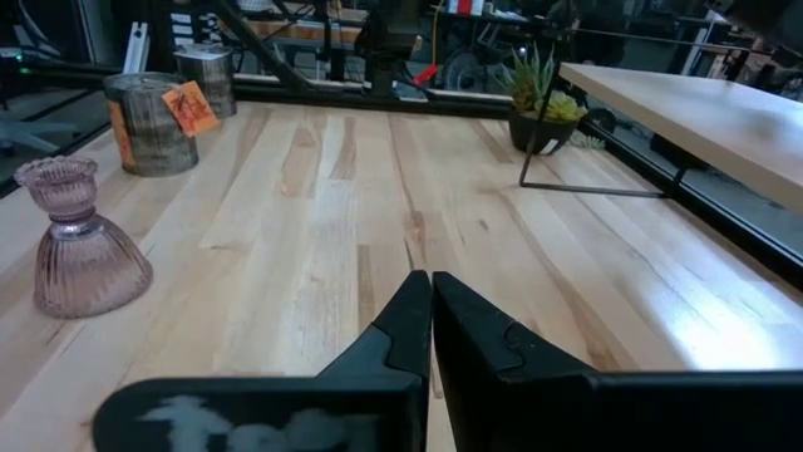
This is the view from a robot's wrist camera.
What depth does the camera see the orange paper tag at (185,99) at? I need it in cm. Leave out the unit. 41.0
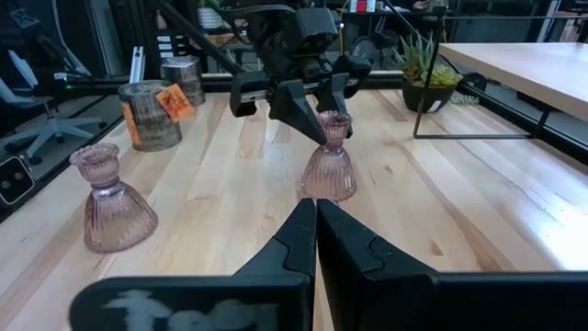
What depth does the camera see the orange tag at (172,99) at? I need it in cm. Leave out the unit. 44.0
